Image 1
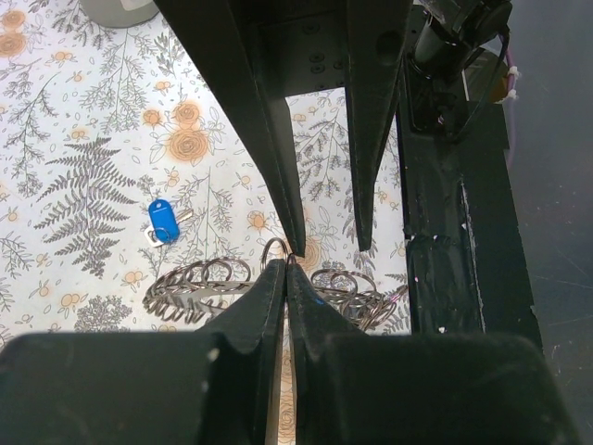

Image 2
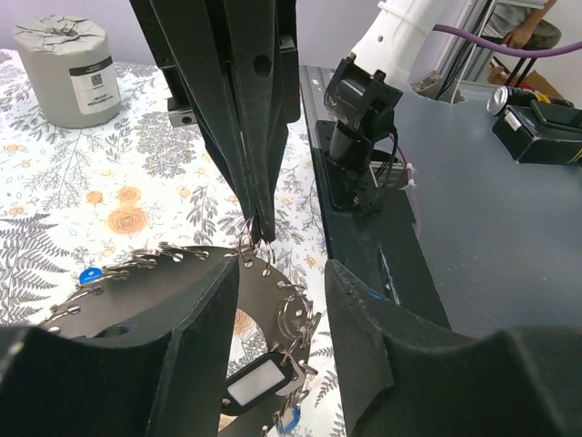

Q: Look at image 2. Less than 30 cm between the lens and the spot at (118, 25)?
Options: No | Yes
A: No
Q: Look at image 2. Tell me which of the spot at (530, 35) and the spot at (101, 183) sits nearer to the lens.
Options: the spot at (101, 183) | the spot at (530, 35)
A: the spot at (101, 183)
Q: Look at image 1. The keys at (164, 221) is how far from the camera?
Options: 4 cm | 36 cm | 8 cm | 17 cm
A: 36 cm
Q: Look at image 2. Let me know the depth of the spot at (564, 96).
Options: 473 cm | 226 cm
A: 226 cm
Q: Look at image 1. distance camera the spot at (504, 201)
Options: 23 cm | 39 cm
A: 39 cm
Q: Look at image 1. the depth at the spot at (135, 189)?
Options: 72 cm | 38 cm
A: 38 cm
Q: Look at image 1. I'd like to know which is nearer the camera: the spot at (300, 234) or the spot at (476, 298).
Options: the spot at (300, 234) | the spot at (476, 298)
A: the spot at (300, 234)
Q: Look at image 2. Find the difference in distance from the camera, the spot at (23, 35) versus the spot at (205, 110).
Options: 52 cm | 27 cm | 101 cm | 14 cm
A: 27 cm
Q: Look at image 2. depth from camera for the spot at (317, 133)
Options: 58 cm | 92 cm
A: 58 cm
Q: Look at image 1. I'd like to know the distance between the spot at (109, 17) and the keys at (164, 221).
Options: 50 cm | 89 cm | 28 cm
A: 28 cm
